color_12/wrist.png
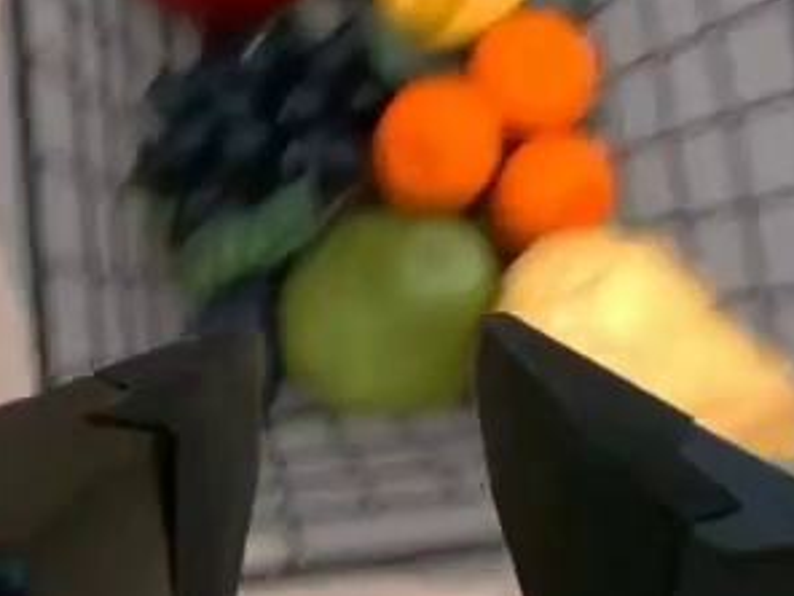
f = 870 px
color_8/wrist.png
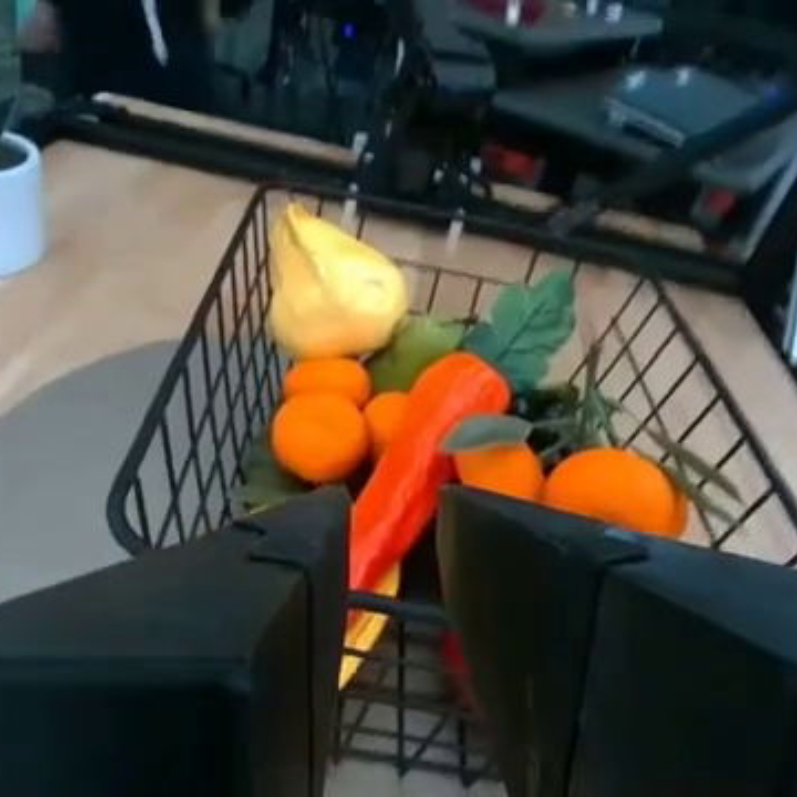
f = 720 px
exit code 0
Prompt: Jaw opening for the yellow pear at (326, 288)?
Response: about 2.7 inches

